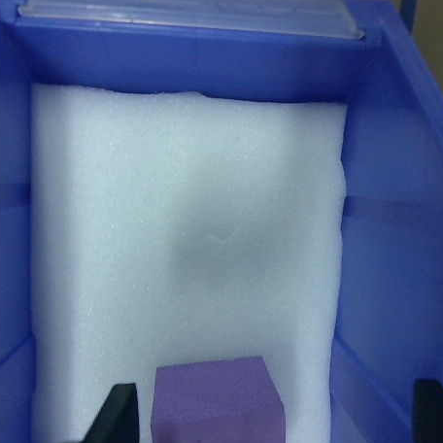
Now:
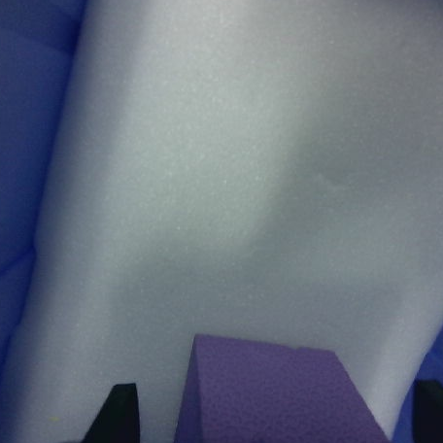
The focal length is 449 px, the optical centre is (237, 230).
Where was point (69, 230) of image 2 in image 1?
[53, 316]
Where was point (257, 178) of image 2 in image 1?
[169, 248]
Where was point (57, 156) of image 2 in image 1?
[34, 269]
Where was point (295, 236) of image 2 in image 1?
[207, 280]
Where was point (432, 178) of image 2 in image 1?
[288, 217]
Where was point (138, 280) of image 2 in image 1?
[107, 338]
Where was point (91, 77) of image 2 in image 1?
[44, 214]
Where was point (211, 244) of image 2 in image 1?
[151, 301]
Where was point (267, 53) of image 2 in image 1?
[151, 169]
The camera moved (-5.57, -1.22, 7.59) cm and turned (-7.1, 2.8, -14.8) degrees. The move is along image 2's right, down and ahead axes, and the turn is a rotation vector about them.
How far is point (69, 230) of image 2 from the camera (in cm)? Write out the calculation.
Same point in image 1: (53, 316)
Lens distortion: small
With the camera's turn undone = (53, 316) rotated by (7.1, -2.8, 14.8) degrees = (20, 208)
Parallax in x = 20 - 69 = -49 px
Pixels from centre = 20 - 237 = -217 px
Depth = (focal length * move right - pixels from centre * move ahead) / parallax = (449 * (-5.57) - (-217) * 7.59) / (-49) = (-2500.93 - (-1647.03)) / (-49) = -853.9 / (-49) = 17.4 cm
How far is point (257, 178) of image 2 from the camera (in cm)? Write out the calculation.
Same point in image 1: (169, 248)
Lens distortion: small
With the camera's turn undone = (169, 248) rotated by (7.1, -2.8, 14.8) degrees = (151, 172)
Parallax in x = 151 - 257 = -106 px
Pixels from centre = 151 - 237 = -86 px
Depth = (focal length * move right - pixels from centre * move ahead) / parallax = (449 * (-5.57) - (-86) * 7.59) / (-106) = (-2500.93 - (-652.74)) / (-106) = -1848.19 / (-106) = 17.4 cm
